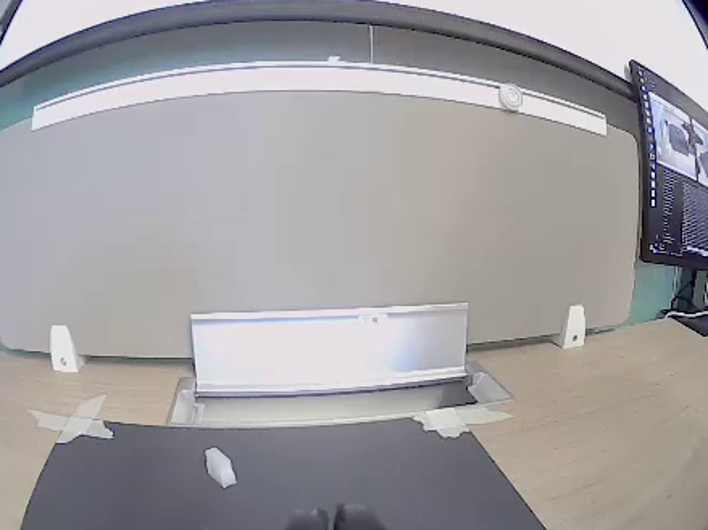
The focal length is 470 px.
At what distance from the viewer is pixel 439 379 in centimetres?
51.7

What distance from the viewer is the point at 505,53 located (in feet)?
1.612

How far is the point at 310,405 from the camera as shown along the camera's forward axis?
18.36 inches

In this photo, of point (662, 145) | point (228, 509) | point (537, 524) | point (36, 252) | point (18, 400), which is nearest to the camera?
point (537, 524)

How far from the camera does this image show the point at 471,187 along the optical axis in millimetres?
500

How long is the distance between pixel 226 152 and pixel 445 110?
0.787ft

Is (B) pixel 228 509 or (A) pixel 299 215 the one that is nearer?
(B) pixel 228 509

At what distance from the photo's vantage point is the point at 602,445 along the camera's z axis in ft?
1.069

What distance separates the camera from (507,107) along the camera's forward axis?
1.570ft

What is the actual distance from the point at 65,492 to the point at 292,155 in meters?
0.404

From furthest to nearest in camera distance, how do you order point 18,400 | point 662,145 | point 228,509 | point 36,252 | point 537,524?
point 662,145
point 36,252
point 18,400
point 228,509
point 537,524

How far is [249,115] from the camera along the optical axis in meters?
0.434

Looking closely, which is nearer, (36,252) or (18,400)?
(18,400)

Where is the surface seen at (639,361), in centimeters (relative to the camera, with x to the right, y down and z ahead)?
(41.3, 13.4, 50.1)

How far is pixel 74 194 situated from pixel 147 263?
0.129m

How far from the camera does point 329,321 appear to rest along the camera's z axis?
496 millimetres

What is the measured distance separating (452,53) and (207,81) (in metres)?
0.287

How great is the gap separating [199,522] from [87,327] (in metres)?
0.315

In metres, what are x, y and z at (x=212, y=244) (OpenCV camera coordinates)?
(-0.147, -0.023, 0.461)

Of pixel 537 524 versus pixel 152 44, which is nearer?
pixel 537 524

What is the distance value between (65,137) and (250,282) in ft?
0.966

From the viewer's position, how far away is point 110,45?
41.1 cm

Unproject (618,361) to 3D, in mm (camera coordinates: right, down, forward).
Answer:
(372, 131, 512)
